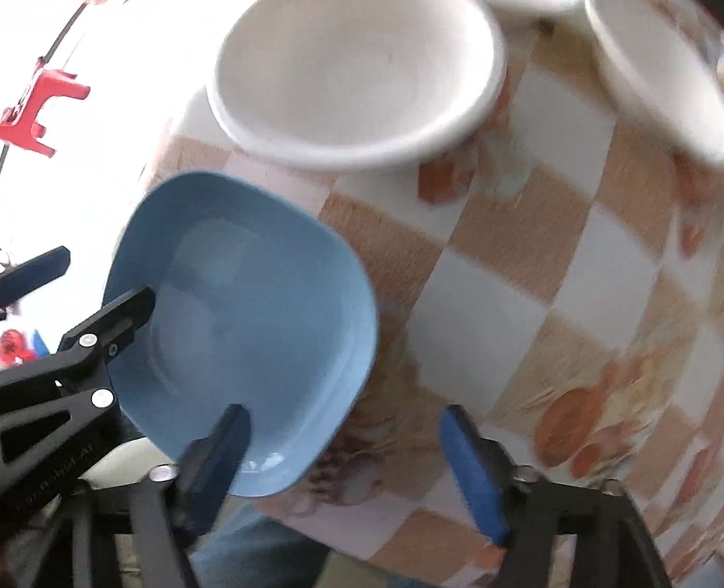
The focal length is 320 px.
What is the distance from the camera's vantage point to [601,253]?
0.18 m

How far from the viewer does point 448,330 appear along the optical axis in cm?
20.2

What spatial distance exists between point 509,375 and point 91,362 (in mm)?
227

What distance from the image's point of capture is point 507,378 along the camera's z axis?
19.7 centimetres

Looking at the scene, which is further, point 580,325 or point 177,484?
point 580,325

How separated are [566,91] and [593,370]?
0.702 ft

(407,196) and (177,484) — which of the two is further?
(407,196)

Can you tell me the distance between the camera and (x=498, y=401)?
19.8 cm

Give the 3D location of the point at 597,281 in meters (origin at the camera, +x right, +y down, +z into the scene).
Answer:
(0.166, -0.013, 0.185)

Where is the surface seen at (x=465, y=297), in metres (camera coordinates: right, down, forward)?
(0.066, 0.001, 0.201)

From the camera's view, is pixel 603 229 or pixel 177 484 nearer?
pixel 177 484

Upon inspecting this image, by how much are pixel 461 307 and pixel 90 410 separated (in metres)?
0.20

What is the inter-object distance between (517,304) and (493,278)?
24 millimetres

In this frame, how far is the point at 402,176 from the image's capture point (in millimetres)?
203

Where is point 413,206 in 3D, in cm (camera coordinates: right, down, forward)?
(3.4, -5.7, 20.3)

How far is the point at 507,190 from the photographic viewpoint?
0.19 m

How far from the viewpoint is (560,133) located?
0.18 meters

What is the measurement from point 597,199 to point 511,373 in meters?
0.14

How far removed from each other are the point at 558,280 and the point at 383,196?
129 millimetres

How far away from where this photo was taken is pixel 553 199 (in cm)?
18.9

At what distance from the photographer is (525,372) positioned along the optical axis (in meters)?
0.20
